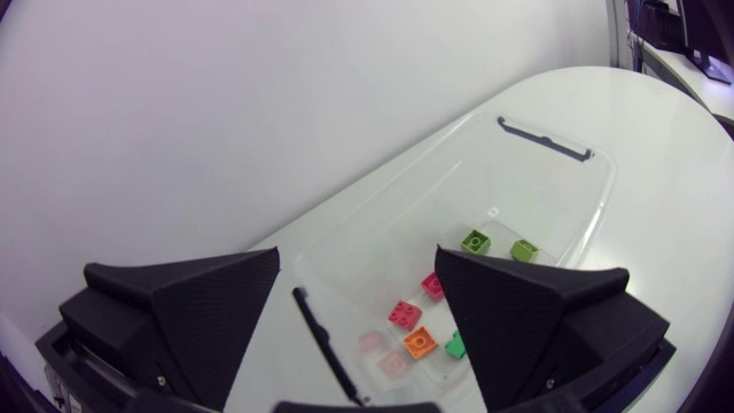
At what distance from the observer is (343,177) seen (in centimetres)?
58.1

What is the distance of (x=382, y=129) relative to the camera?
0.554 meters

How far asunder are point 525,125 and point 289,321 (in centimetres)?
44.5

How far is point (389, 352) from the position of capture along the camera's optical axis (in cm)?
28.9

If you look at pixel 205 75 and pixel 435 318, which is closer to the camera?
pixel 435 318

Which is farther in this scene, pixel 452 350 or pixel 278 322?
pixel 278 322

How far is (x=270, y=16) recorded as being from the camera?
14.13 inches

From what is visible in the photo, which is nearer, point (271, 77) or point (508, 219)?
point (508, 219)

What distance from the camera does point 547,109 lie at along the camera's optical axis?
0.468 m

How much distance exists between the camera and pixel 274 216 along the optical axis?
1.860 feet

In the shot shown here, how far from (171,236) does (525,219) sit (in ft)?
2.332

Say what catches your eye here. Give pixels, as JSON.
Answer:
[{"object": "container", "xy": [596, 196]}]

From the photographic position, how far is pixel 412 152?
1.881ft

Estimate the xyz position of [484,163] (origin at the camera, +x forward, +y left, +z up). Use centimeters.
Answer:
(30.6, -16.6, 3.0)

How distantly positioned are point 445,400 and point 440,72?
60.6 cm

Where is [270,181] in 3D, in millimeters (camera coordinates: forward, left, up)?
(523, 180, 11)

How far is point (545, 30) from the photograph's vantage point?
0.557 m

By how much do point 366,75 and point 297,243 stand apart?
36.6 centimetres
